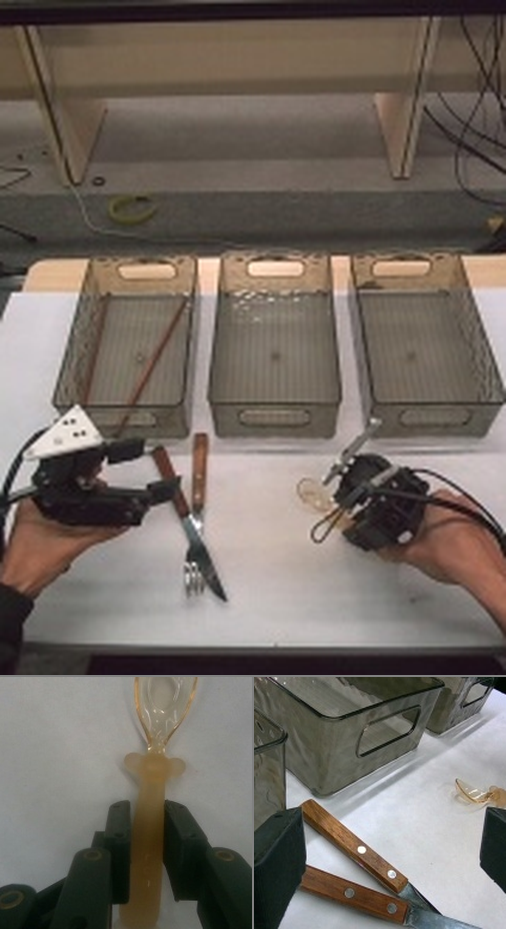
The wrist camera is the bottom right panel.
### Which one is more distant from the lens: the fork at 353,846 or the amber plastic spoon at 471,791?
amber plastic spoon

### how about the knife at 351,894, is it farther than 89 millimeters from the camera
yes

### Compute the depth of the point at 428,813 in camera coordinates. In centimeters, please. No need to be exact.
24

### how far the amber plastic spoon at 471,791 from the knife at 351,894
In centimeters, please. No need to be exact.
18

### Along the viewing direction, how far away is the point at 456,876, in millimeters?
197

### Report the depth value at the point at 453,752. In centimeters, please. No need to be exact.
32

